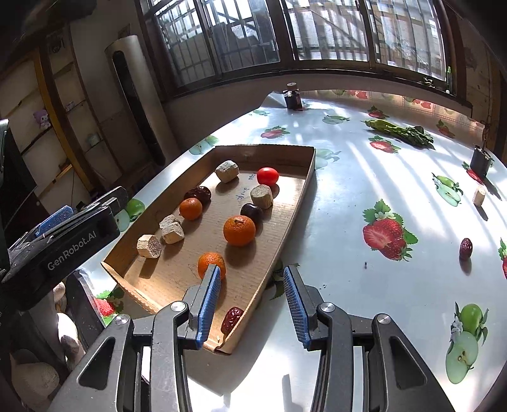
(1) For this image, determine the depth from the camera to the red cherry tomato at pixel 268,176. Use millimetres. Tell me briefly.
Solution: Around 275 millimeters.
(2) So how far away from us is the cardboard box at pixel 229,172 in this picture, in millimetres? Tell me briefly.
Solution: Close to 307 millimeters.
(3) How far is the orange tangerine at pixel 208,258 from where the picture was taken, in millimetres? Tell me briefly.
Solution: It's roughly 182 millimeters from the lens.
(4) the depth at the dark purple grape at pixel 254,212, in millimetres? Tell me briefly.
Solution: Looks like 231 millimeters.
